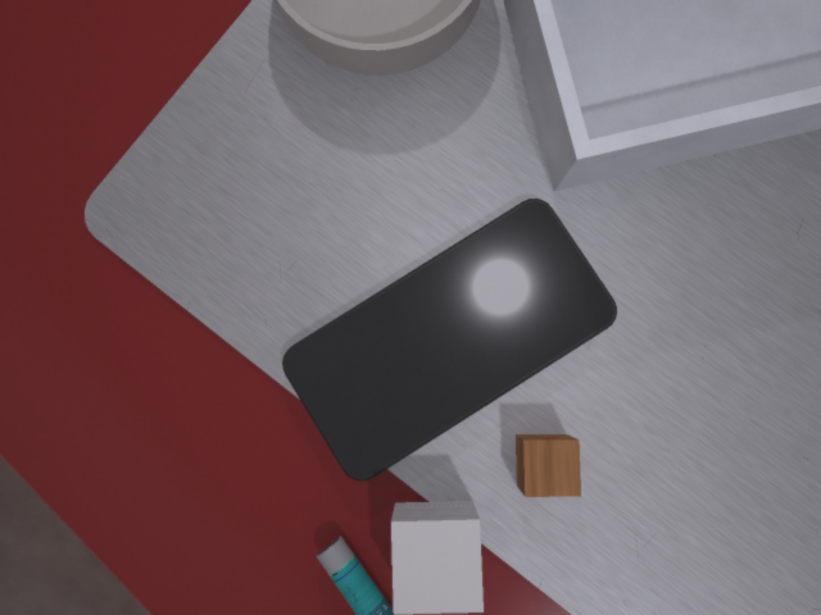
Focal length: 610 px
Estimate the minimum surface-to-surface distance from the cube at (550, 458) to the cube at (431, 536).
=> ~22 millimetres.
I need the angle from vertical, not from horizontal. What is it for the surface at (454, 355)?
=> ~90 degrees.
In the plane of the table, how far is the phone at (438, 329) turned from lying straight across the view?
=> ~32 degrees.
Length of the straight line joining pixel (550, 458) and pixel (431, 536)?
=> ~62 millimetres.
